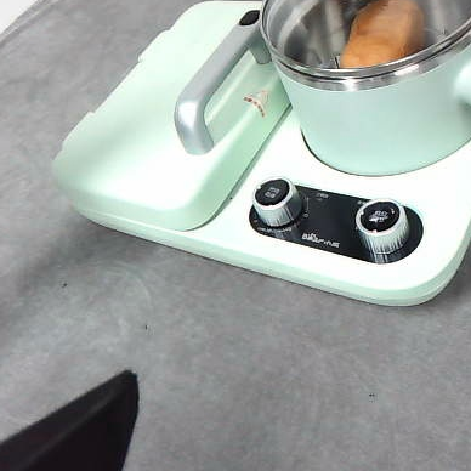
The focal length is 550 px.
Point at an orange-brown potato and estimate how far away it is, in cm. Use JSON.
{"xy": [389, 29], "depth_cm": 37.2}
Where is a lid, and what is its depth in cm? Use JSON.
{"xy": [294, 27], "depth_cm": 40.5}
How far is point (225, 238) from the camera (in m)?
0.42
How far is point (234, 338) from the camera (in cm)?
42.4
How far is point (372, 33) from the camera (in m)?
0.38
